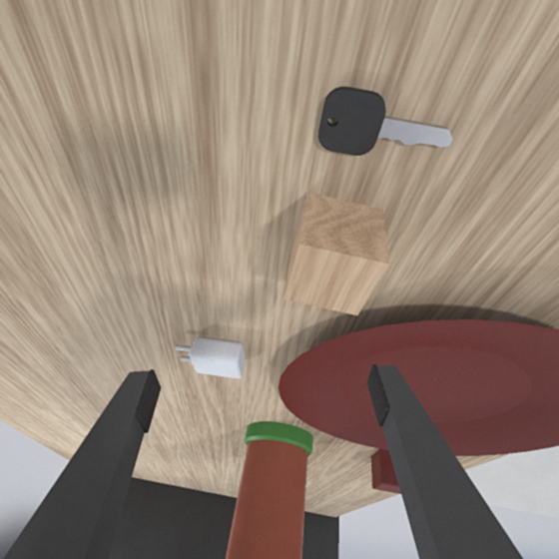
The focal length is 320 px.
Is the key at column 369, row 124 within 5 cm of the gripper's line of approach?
No
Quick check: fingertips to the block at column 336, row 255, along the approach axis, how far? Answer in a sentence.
Projected onto the approach axis, the distance from the fingertips to the block at column 336, row 255 comes to 4.3 cm.
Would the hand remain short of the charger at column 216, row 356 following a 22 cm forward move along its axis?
No
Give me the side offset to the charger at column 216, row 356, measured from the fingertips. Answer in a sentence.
Seen from the wrist camera, the charger at column 216, row 356 is offset from the fingertips by 4.2 cm to the left.
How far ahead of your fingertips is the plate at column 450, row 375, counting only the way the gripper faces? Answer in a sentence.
Ignoring sideways offset, the plate at column 450, row 375 is ahead of the fingertips along the gripper's pointing direction by 8.0 cm.
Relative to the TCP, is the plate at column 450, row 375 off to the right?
Yes
